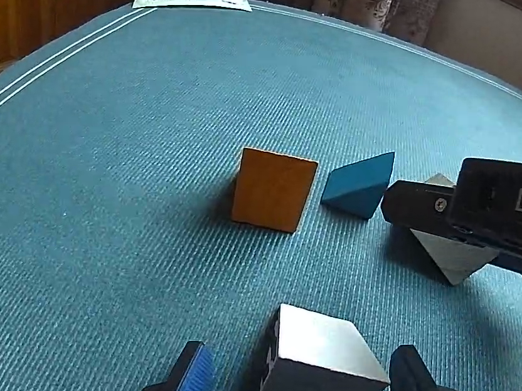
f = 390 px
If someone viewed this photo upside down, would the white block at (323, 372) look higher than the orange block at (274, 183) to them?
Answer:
yes
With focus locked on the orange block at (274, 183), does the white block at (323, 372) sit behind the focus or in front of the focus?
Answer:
in front of the focus
